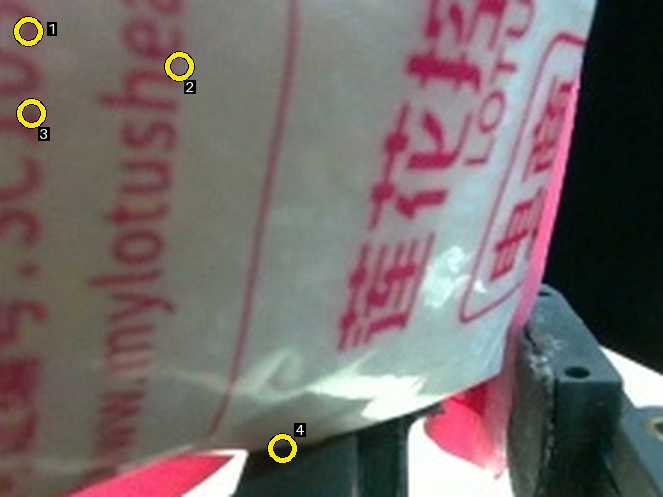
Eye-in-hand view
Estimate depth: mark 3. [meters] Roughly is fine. Approximately 0.04 m.
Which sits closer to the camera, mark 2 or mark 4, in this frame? Should be mark 2.
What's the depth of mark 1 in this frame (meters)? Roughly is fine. Depth: 0.04 m.
